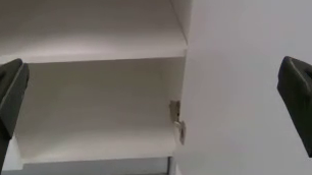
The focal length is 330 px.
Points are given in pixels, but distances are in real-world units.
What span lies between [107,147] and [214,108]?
340mm

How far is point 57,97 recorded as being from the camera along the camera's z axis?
0.877 meters

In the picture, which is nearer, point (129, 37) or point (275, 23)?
point (275, 23)

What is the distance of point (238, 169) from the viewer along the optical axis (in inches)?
19.38

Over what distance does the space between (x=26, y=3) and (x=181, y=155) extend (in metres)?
0.509

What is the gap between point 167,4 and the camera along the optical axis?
0.766 m

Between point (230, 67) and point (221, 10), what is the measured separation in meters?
0.083

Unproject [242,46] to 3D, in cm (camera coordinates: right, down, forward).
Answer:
(10.9, -5.3, 43.4)

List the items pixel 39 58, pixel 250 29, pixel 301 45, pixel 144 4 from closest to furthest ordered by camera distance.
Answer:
pixel 301 45 → pixel 250 29 → pixel 39 58 → pixel 144 4

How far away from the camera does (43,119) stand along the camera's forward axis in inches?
32.71

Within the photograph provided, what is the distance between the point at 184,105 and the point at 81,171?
1.125ft

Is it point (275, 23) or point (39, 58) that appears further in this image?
point (39, 58)

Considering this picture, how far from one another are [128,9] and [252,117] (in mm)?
423

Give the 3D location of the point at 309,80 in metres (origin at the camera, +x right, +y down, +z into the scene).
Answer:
(0.048, -0.002, 0.109)

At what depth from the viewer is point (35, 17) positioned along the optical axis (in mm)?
712

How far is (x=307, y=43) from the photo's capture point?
0.318 metres

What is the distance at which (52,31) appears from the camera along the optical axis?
2.167 feet

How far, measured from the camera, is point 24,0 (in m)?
0.771

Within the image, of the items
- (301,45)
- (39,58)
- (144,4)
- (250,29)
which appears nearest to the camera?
(301,45)

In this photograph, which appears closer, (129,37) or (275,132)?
(275,132)

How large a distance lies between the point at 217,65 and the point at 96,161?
454 mm

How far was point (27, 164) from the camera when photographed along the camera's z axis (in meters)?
0.800

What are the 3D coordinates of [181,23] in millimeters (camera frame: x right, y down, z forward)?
(50, -129, 676)
